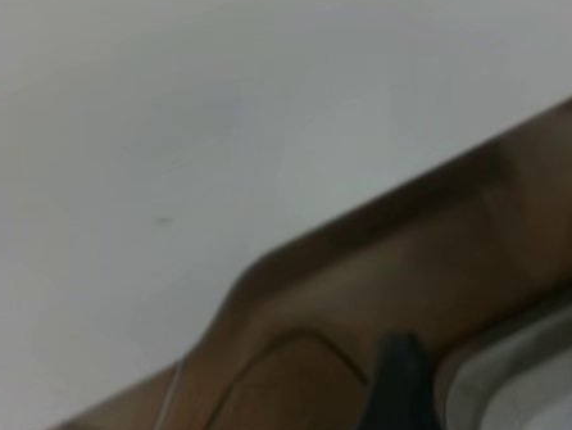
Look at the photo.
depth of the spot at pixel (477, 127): 36.3 cm
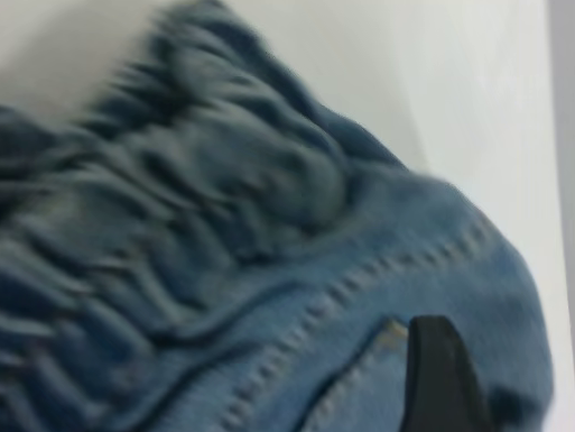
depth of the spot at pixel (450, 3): 24.7 cm
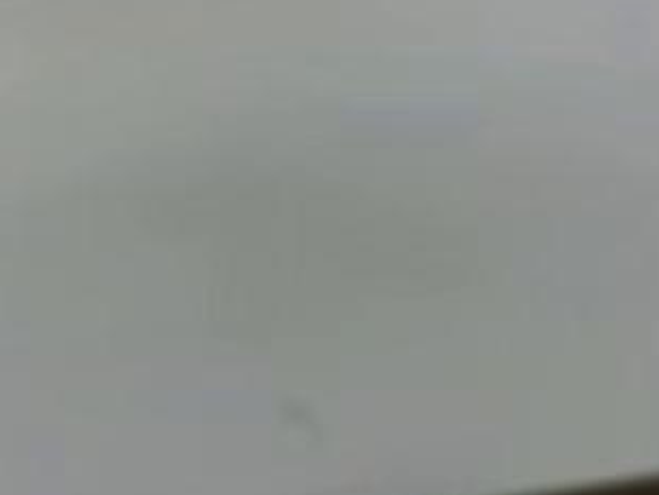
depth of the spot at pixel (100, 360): 39.1 cm
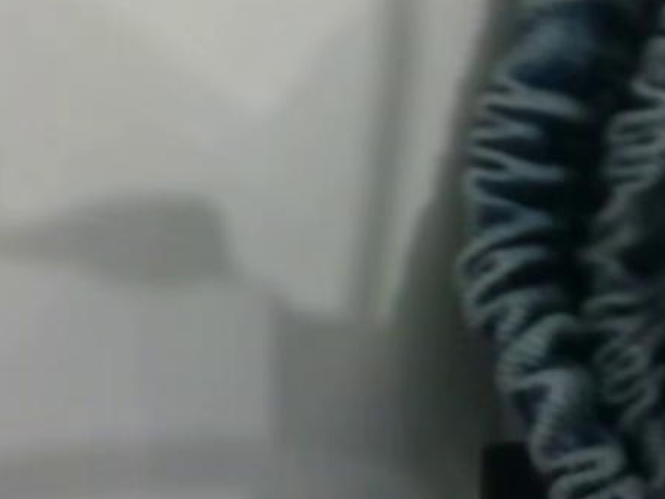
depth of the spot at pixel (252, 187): 10.3 cm
